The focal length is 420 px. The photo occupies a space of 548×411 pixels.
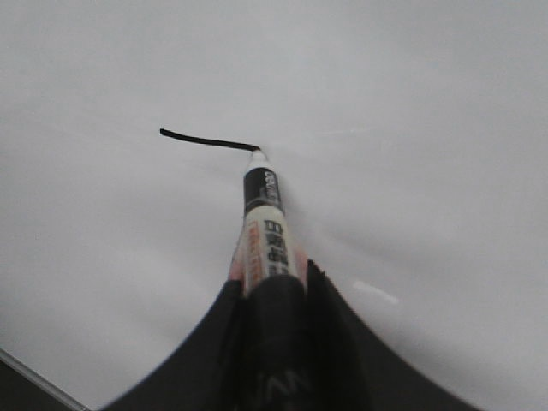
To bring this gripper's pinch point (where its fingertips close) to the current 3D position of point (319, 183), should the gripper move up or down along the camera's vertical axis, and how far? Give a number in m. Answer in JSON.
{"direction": "up", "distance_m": 0.038}

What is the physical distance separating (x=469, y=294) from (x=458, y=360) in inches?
1.22

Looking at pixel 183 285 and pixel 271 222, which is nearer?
pixel 271 222

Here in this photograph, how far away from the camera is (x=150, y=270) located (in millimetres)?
274

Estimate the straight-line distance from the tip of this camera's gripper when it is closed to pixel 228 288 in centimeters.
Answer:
1.6

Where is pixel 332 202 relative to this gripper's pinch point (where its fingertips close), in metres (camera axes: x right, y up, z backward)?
(0.028, 0.029, -0.094)

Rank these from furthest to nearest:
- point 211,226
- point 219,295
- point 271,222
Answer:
1. point 211,226
2. point 271,222
3. point 219,295

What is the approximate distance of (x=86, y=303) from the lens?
325 mm

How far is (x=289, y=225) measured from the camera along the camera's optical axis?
0.222m

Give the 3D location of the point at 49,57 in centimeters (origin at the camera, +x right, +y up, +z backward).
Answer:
(-13.4, 8.3, -25.7)

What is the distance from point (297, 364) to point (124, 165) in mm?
201

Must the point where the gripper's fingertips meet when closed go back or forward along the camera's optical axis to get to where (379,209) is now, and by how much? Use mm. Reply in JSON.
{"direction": "forward", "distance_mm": 87}

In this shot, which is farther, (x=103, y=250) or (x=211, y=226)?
(x=103, y=250)

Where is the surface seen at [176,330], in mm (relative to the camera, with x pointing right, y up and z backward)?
(-65, -92, -290)

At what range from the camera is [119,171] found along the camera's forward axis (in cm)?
25.2

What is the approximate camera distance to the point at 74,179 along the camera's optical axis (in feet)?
0.891

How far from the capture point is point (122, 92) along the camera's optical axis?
24.3 cm

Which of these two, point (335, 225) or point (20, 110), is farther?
point (20, 110)

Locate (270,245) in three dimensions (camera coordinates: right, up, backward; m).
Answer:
(0.000, -0.017, -0.145)

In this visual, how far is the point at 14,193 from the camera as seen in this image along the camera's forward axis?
1.009 feet

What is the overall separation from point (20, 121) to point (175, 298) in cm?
15.1

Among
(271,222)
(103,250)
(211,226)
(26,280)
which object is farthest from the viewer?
(26,280)

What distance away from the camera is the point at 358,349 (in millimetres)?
77

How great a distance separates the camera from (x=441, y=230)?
0.647ft

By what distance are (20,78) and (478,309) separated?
28.9cm

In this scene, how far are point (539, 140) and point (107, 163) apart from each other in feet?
0.736

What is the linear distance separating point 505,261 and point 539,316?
28mm
